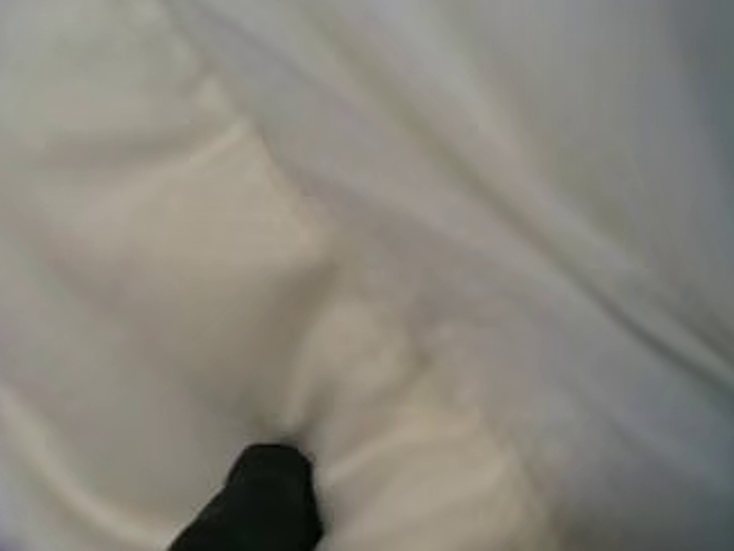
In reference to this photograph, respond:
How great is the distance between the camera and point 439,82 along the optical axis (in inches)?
4.24

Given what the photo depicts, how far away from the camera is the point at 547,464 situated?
88mm

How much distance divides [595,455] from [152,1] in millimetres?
80

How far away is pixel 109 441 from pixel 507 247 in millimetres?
52

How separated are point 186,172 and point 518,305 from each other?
0.137 ft

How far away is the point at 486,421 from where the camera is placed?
0.091 metres

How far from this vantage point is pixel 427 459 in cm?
9.0

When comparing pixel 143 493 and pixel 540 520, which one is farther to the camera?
pixel 143 493

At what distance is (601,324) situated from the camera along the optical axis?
9.5 centimetres

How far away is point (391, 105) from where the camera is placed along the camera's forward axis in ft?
0.350

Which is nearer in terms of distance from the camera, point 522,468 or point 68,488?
point 522,468

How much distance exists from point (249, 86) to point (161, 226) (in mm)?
19

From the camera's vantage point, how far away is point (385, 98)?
10.7 cm

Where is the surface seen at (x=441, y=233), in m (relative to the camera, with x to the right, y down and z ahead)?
(0.008, -0.004, 0.099)

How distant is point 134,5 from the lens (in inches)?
4.97

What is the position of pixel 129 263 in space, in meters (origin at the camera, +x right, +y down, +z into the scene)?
(-0.027, -0.001, 0.110)

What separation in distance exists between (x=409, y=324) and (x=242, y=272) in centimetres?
2.0

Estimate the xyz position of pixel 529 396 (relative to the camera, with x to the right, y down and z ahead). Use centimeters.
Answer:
(1.6, 1.2, 9.2)

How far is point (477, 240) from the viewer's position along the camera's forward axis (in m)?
0.099
